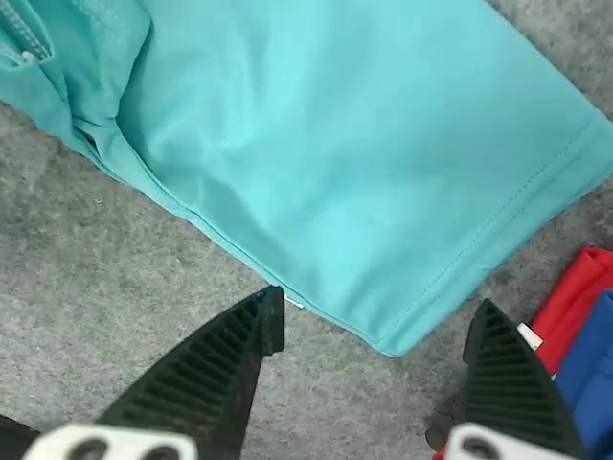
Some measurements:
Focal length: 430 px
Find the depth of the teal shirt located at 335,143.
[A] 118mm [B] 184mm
[B] 184mm

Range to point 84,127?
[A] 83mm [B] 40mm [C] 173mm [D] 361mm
[C] 173mm

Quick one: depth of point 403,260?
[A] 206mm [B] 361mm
[A] 206mm

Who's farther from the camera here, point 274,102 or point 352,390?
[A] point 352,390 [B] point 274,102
[A] point 352,390

